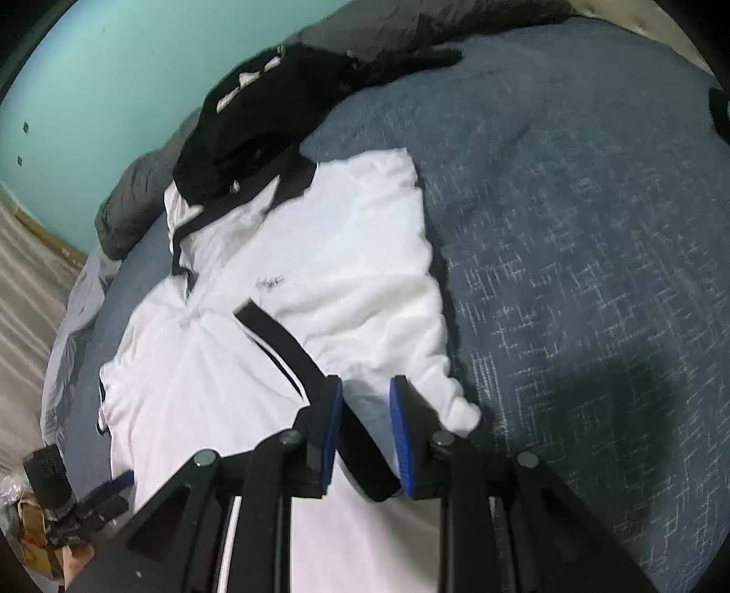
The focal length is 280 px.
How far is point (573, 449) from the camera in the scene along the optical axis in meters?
0.081

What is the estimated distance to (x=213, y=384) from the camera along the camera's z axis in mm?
187

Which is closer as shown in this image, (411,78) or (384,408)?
(384,408)

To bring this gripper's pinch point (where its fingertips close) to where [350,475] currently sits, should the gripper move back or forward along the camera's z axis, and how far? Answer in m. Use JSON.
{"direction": "back", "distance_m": 0.025}

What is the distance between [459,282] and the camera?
0.144 metres

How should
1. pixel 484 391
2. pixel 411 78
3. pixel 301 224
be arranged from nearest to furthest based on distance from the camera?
1. pixel 484 391
2. pixel 301 224
3. pixel 411 78

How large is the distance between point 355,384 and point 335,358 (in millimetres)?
20

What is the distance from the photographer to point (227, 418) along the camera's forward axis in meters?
0.164

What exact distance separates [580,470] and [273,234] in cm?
27.2

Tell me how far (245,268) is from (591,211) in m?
0.269

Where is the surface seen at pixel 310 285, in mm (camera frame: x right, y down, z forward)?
(-34, -17, 176)

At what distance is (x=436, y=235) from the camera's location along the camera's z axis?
164mm

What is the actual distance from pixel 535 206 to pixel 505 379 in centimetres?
10.6

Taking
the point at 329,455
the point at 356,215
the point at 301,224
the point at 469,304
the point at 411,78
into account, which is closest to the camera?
the point at 329,455

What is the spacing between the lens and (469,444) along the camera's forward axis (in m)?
0.074

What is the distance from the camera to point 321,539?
101mm

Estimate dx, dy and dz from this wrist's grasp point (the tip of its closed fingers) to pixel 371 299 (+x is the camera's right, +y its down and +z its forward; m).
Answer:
(0.003, -0.044, 0.013)

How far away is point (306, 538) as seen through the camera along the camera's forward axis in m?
0.104

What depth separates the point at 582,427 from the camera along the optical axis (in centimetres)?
8.3

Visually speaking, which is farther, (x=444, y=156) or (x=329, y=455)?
(x=444, y=156)

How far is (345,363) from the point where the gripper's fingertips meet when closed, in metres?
0.017

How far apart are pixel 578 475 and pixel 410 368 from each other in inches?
3.60

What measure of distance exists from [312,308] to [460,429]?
10.9 cm

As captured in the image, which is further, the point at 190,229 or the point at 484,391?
the point at 190,229

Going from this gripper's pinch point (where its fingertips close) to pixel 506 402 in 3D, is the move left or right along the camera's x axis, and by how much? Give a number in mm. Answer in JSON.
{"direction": "right", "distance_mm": 61}

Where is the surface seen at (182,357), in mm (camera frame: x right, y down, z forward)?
(-170, 42, 223)

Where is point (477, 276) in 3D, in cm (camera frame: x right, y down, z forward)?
(6.1, -1.9, 14.0)
